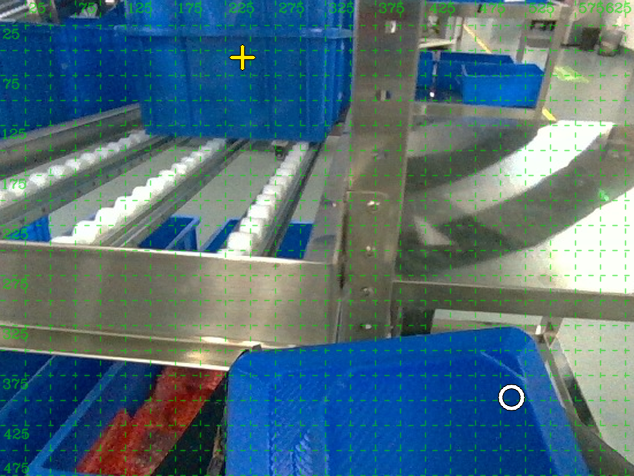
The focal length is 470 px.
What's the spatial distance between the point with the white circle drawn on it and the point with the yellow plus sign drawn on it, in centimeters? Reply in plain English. Straight line: 74cm.
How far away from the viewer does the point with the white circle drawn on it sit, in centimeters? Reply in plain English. 6cm from the camera.
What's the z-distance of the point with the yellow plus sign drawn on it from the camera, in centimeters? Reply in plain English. About 72cm from the camera.
